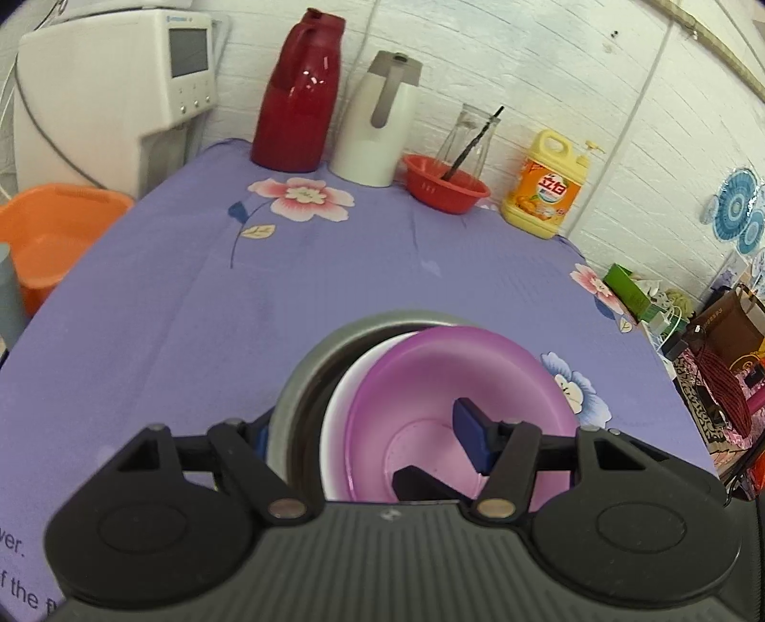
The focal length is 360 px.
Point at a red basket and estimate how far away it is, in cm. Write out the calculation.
Location: (455, 195)
Edge pixels: (407, 171), (476, 202)
Span in pixels = sqrt((476 - 407)^2 + (202 - 171)^2) = 76 px
Actual span ≈ 14.0 cm
Depth = focal length * actual span / span in pixels = 360 * 14.0 / 76 = 66.3 cm
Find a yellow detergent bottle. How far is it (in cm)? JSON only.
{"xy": [553, 173], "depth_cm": 65.9}
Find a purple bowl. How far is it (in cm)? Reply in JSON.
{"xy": [455, 368], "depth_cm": 15.0}
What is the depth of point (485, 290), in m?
0.465
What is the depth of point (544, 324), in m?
0.456
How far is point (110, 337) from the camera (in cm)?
21.5
